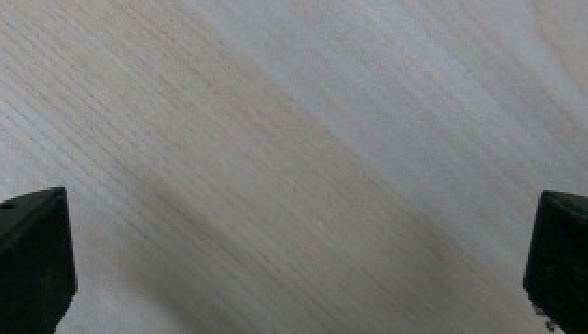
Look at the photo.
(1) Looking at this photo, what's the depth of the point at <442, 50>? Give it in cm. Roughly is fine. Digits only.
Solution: 12
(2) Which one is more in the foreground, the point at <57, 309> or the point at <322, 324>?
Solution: point at <57, 309>
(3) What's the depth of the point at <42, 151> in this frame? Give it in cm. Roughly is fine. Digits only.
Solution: 11
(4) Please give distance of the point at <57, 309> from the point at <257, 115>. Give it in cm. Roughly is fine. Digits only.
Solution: 6
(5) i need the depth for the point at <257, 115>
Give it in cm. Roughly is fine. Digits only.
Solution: 12
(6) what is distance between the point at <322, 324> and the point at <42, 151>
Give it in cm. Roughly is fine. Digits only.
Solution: 8
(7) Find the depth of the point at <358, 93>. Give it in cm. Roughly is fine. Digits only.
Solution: 12
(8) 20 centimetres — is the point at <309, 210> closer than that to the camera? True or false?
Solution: true
